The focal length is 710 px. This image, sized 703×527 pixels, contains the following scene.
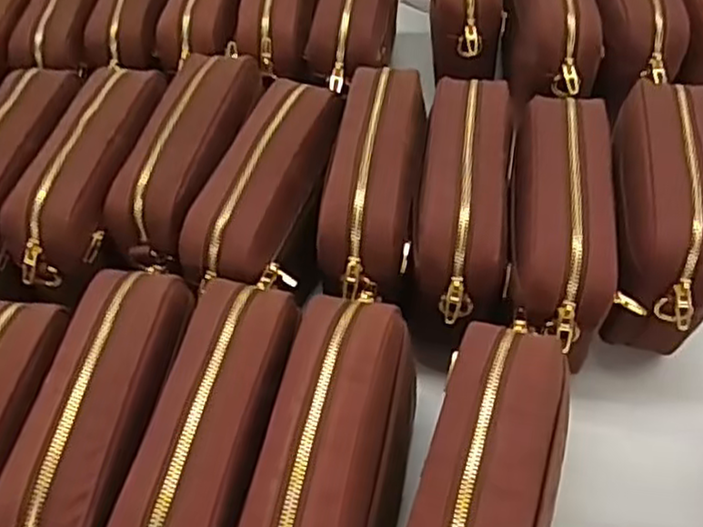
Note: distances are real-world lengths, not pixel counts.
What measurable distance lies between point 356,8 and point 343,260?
262 millimetres

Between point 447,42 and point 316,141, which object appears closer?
point 316,141

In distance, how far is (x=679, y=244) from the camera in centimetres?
43.7

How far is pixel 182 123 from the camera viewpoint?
0.535 metres

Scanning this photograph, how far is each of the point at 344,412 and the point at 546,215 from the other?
0.609 ft

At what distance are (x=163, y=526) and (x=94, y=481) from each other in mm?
48

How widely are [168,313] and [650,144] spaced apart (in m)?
0.342

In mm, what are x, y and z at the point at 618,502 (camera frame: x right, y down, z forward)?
(185, 165, 486)

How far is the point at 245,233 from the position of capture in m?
0.474

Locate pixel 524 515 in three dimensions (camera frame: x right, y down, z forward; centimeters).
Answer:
(8.6, 12.6, 35.3)

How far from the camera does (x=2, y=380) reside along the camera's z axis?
1.376 ft

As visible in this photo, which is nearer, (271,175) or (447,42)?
(271,175)

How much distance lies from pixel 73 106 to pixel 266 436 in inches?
12.73

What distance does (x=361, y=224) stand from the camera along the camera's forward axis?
0.473 m

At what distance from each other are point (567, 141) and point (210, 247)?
10.04 inches

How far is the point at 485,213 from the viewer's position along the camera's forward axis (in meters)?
0.464

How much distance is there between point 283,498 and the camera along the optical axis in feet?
1.180

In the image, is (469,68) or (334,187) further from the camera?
(469,68)

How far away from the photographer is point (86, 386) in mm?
404

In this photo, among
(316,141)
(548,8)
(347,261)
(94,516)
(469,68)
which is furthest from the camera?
(469,68)

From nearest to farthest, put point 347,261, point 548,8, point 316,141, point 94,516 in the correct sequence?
point 94,516 → point 347,261 → point 316,141 → point 548,8

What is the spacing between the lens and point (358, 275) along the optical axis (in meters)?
0.476

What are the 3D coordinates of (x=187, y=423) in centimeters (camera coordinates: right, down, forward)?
(-8.7, 8.5, 38.4)
